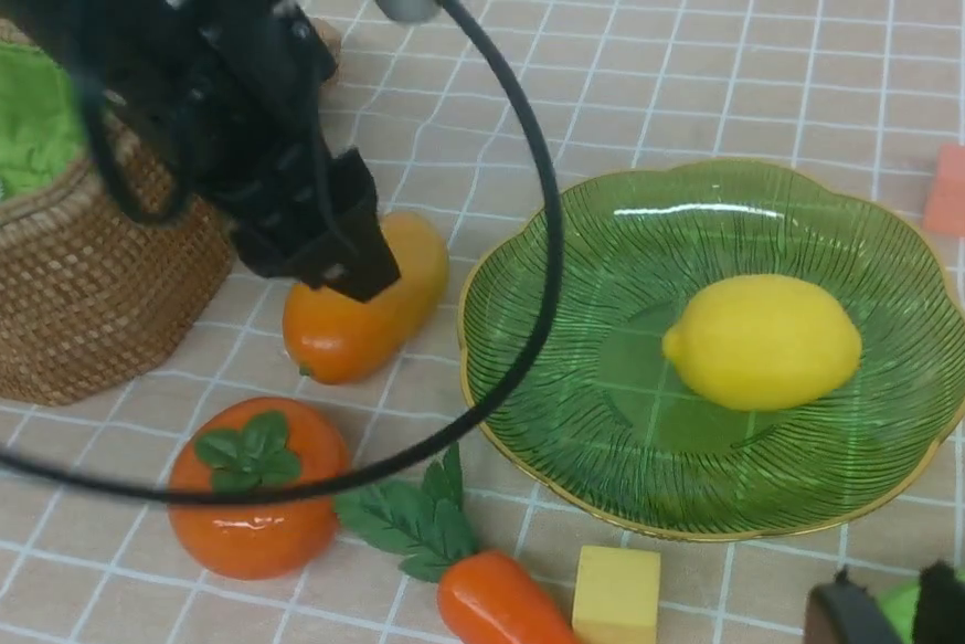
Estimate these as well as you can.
Width across the lemon near (764, 344), please.
about 6.4 centimetres
How big is the lemon near (764, 344) along its longest side?
about 9.2 centimetres
the depth at the wicker basket near (28, 299)?
about 48.4 centimetres
